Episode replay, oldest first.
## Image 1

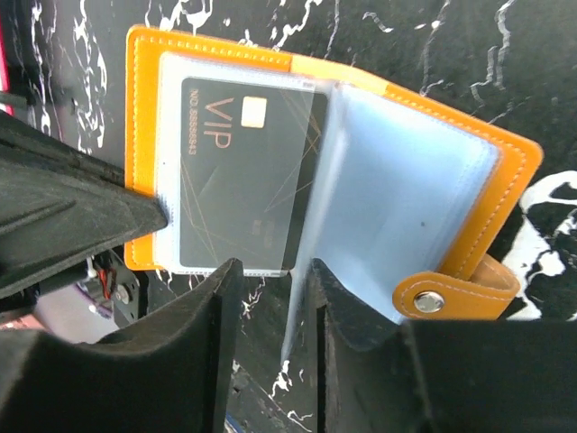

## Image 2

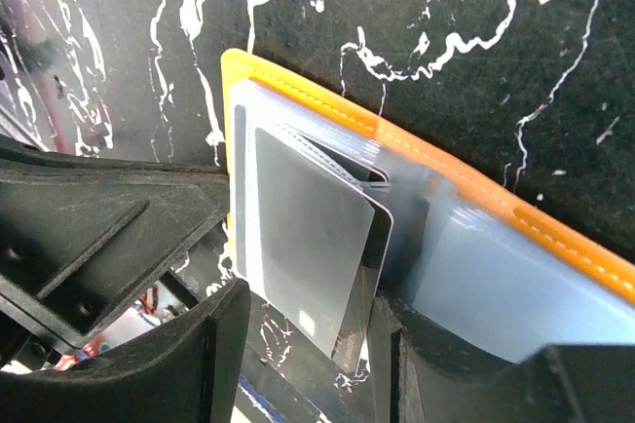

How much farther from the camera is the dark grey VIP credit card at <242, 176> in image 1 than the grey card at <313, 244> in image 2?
2.5 centimeters.
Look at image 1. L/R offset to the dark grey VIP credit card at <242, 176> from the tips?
1.2 centimeters left.
